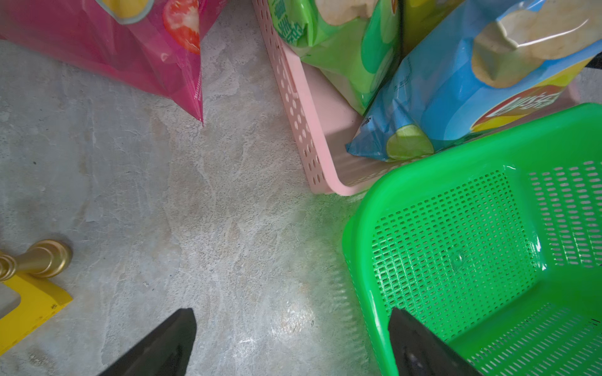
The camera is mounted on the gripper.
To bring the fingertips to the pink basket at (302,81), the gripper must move 0.6 centimetres to the right, 8.8 centimetres up and 11.8 centimetres forward.
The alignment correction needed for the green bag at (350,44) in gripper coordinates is 3.9 centimetres to the right and 10.9 centimetres up.
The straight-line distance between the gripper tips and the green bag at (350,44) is 16.1 centimetres.
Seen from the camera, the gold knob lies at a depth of 17.1 centimetres.
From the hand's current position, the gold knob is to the left.
